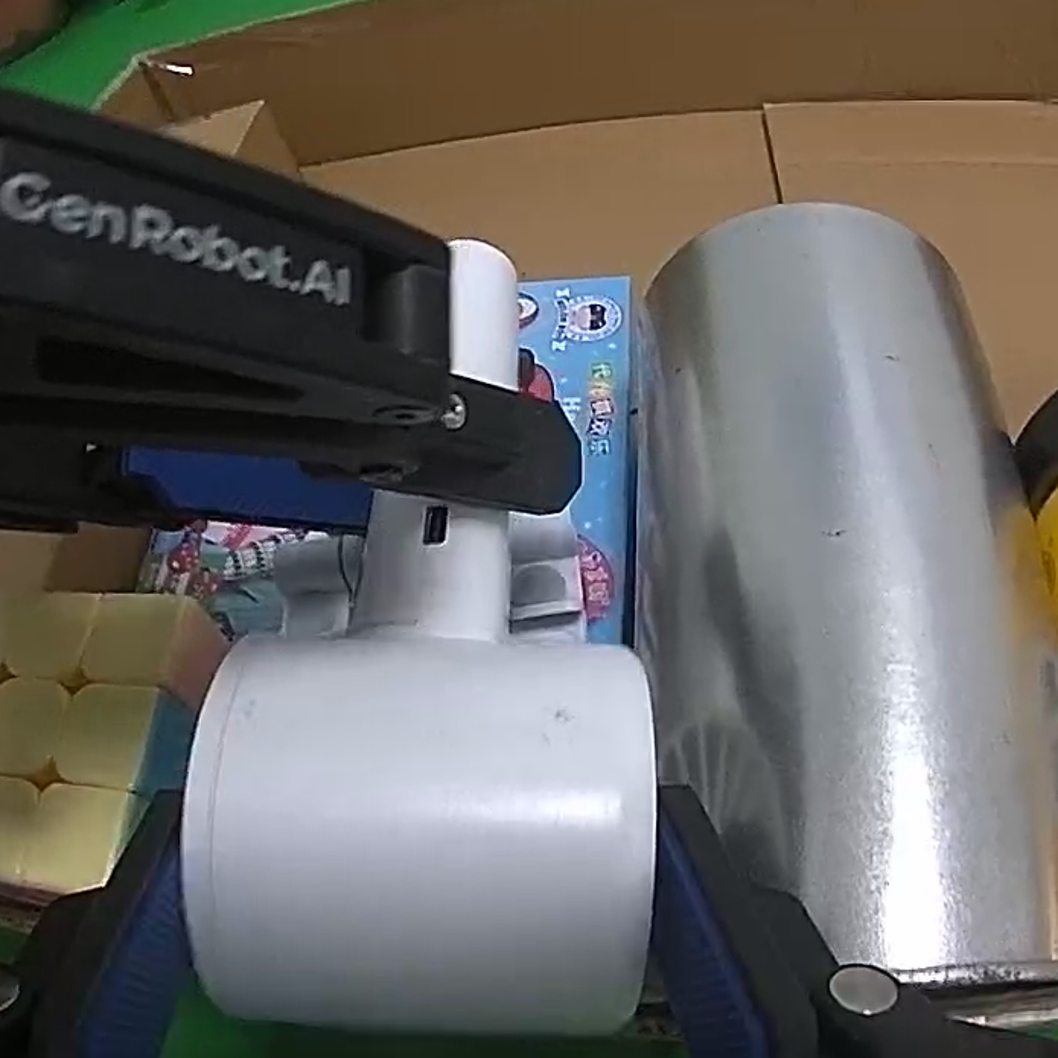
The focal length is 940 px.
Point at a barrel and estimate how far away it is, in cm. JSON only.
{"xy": [419, 847], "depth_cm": 10.5}
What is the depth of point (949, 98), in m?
0.28
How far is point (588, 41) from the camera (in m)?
0.30
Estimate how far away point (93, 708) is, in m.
0.16
